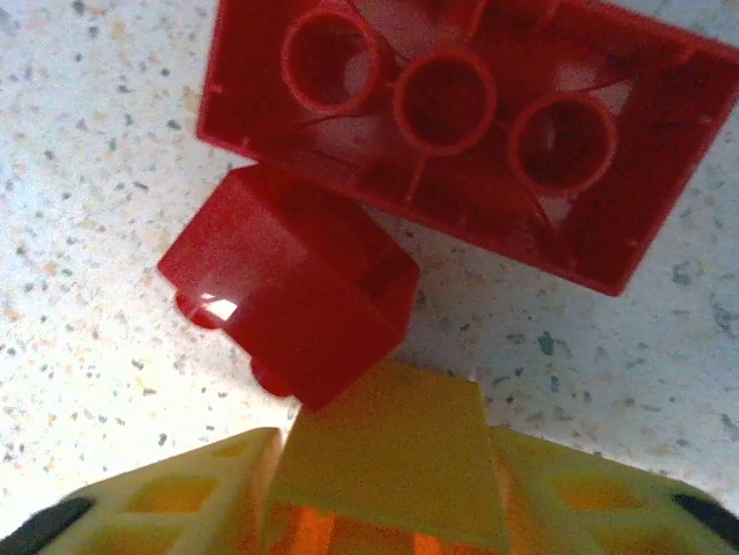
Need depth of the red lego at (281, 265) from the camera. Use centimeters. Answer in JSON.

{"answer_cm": 6.1}

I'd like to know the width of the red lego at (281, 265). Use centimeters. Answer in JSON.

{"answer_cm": 3.2}

